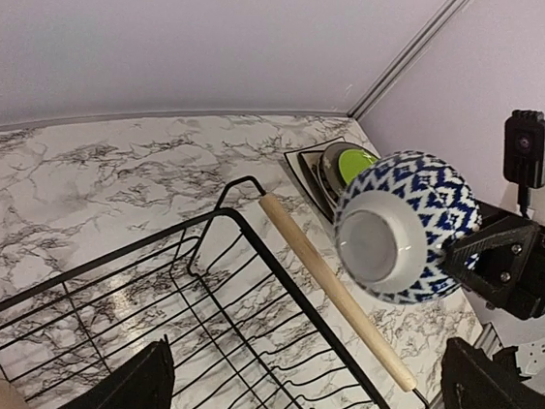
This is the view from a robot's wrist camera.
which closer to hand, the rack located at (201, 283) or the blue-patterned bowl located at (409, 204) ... the blue-patterned bowl
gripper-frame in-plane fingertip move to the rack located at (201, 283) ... 14.5 cm left, 20.9 cm down
